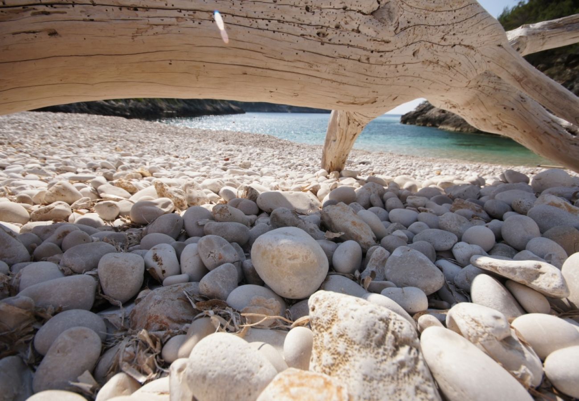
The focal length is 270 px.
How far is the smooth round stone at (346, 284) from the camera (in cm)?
38.7
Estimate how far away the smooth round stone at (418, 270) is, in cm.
40.8
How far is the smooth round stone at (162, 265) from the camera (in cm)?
42.3
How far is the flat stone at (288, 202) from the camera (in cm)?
68.3
